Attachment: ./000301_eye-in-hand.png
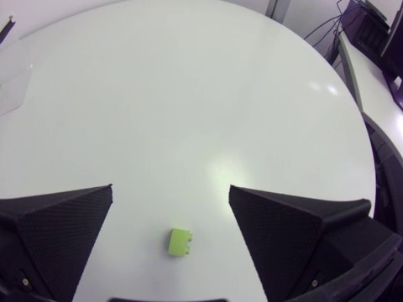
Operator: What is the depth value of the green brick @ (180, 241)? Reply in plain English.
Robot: 19.6 cm.
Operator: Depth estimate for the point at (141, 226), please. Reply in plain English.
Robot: Depth: 22.4 cm.
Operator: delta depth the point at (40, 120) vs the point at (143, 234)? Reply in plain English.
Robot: It's 4.2 cm farther away.
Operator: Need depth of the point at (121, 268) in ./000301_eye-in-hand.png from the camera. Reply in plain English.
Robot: Roughly 19.7 cm.
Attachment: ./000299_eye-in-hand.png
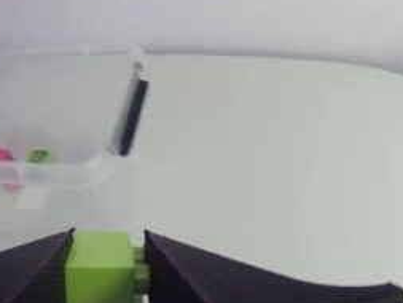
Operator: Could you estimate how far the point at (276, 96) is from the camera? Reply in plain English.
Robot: 59.1 cm.
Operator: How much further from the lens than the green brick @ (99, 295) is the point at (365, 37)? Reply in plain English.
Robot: 53.2 cm more distance.
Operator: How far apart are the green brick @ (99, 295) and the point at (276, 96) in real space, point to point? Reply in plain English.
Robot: roughly 54.1 cm
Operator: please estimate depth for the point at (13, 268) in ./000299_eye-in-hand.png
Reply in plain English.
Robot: 5.9 cm or so.
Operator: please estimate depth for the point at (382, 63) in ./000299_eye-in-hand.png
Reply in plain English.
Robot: 65.5 cm from the camera.
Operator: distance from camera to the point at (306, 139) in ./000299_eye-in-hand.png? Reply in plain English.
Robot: It's 52.4 cm away.
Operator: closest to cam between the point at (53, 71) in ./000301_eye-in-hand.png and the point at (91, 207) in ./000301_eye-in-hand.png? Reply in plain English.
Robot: The point at (91, 207) in ./000301_eye-in-hand.png, it seems.
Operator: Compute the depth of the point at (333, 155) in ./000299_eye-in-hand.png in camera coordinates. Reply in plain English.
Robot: Close to 50.1 cm.
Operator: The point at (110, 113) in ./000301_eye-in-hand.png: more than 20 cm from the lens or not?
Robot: yep
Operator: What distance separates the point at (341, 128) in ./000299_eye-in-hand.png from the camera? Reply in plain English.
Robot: That's 53.8 cm.
